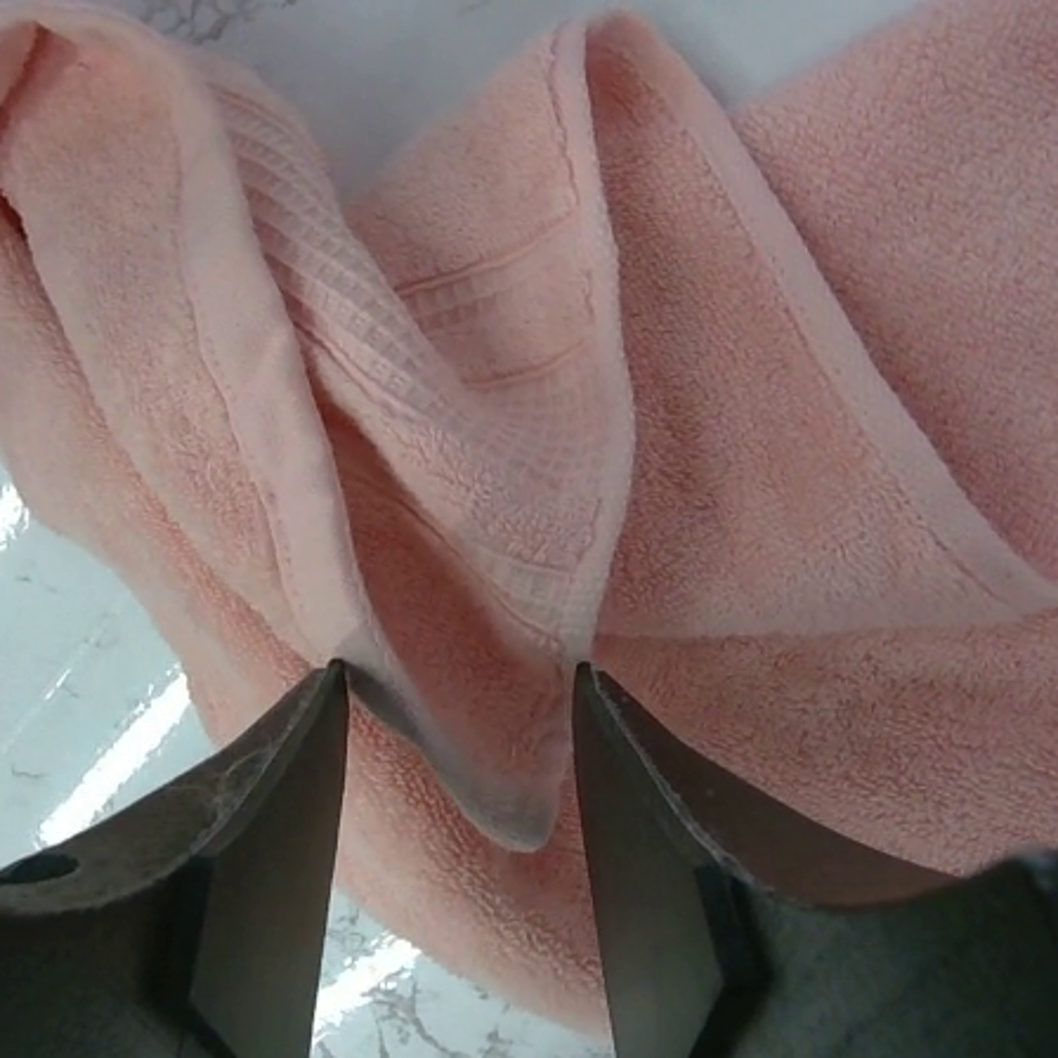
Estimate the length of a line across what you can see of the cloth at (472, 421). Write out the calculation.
True span ≈ 15.8 cm
Edges: (472, 98), (472, 976)
Span in the image = 976 - 98 = 878 px
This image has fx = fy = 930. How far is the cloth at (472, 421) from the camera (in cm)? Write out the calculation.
Distance = focal length · true span / span in the image = 930 · 15.8 / 878 = 16.7 cm
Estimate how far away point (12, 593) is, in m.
0.268
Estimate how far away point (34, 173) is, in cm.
18.4
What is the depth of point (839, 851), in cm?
7.9
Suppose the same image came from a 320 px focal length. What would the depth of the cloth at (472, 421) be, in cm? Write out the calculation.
Distance = focal length · true span / span in the image = 320 · 15.8 / 878 = 5.8 cm
